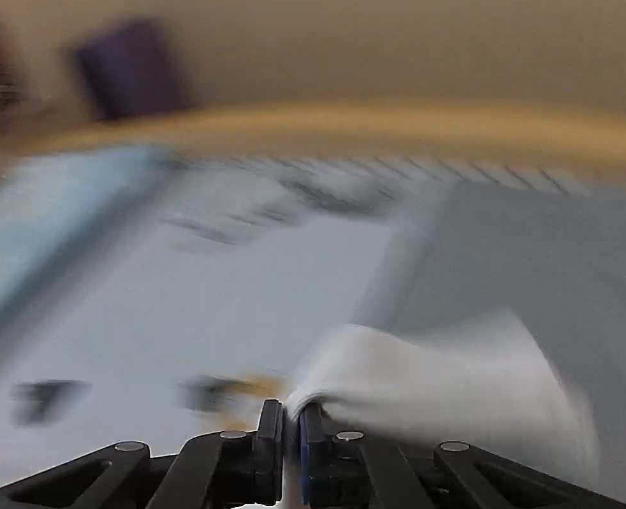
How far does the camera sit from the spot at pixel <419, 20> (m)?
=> Around 0.790 metres
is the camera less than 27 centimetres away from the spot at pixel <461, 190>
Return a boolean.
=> False
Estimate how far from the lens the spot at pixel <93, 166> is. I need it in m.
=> Around 0.663 metres
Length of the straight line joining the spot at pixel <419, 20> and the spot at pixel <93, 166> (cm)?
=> Around 61.5 centimetres
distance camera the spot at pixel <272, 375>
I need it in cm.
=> Around 29.7 centimetres
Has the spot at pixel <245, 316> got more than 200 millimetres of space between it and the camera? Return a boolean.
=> True
